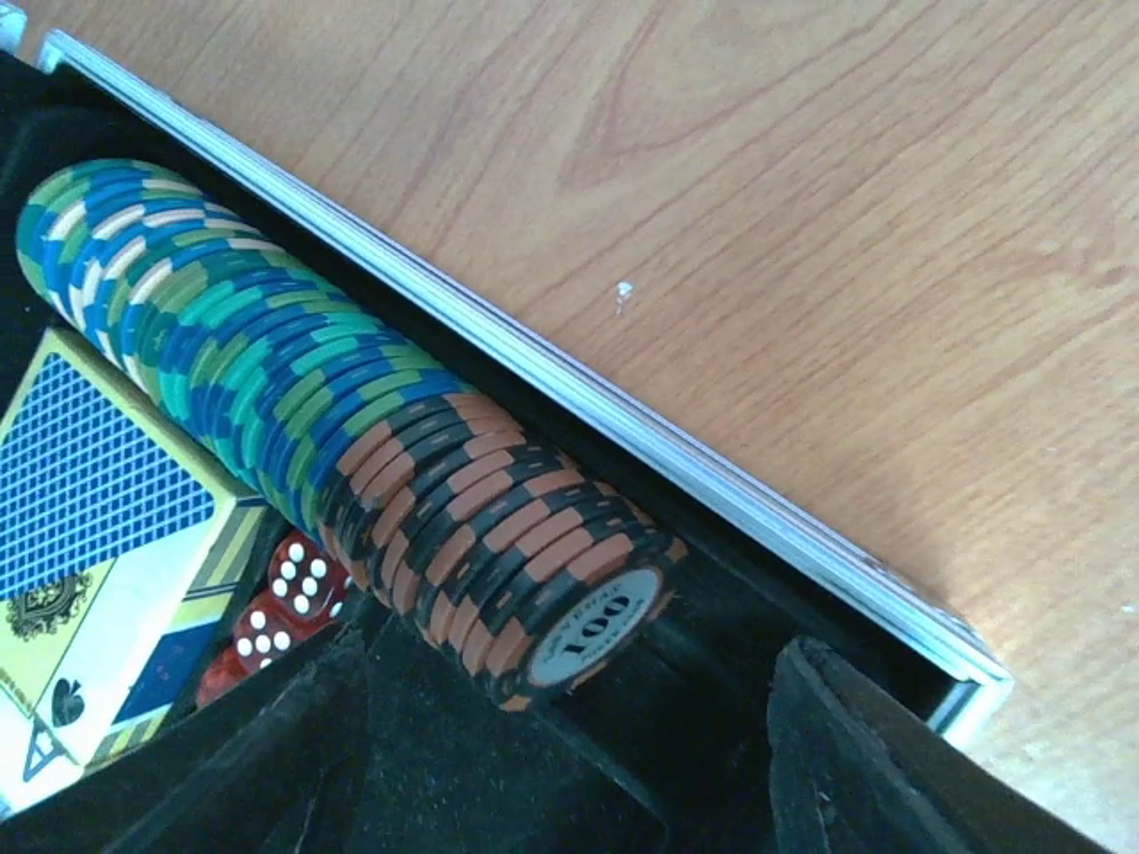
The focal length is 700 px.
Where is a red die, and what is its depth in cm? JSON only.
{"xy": [310, 586], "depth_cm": 14.3}
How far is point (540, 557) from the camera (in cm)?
10.1
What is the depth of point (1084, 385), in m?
0.113
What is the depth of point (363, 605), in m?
0.141
